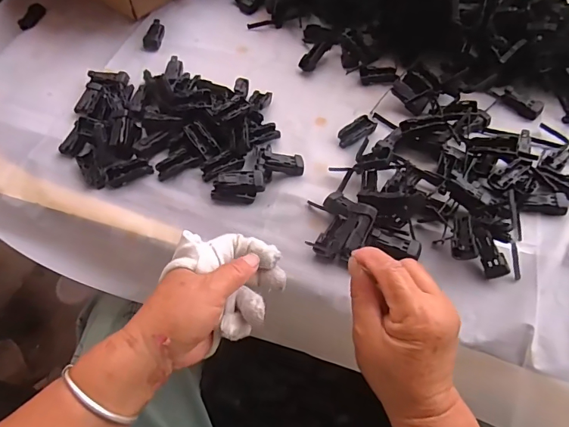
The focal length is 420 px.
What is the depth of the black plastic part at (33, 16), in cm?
61.3
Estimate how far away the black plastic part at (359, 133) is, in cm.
48.7
